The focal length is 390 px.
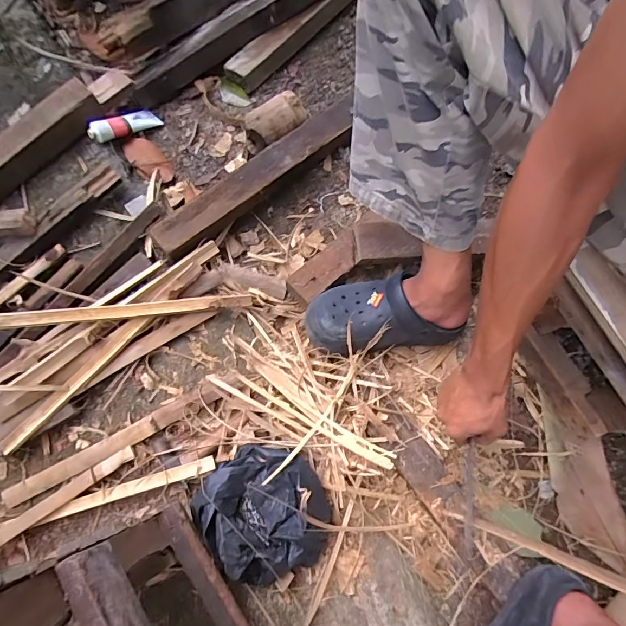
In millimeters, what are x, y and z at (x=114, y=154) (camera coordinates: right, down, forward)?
(-364, -287, 747)

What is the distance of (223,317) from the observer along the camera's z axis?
0.657 meters

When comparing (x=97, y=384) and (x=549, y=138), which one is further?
(x=97, y=384)

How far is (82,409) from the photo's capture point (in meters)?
0.606

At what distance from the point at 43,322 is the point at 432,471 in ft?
2.003

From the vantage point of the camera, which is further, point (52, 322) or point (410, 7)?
point (52, 322)

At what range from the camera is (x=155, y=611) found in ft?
1.684

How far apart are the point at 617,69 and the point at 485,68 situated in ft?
0.402

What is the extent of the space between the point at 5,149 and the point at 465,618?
1.053 meters

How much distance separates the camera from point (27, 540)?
54.5cm

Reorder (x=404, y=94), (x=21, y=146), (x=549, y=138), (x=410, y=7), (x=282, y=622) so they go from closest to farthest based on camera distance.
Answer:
(x=549, y=138) → (x=410, y=7) → (x=404, y=94) → (x=282, y=622) → (x=21, y=146)

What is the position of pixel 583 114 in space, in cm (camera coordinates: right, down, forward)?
(18.7, -13.5, 28.1)

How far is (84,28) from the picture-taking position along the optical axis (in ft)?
2.821

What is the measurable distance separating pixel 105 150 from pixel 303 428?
0.615m

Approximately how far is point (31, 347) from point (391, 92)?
594 millimetres

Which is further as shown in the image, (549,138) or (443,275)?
(443,275)

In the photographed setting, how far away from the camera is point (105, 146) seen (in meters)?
0.741

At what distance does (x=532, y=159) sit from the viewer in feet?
1.063

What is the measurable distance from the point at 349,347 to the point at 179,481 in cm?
31.2

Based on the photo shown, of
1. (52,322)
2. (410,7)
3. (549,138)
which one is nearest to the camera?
(549,138)

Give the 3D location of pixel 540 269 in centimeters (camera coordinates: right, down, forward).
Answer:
(20.7, -3.8, 36.0)

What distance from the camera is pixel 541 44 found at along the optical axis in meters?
0.342

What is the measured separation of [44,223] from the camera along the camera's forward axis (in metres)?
0.657
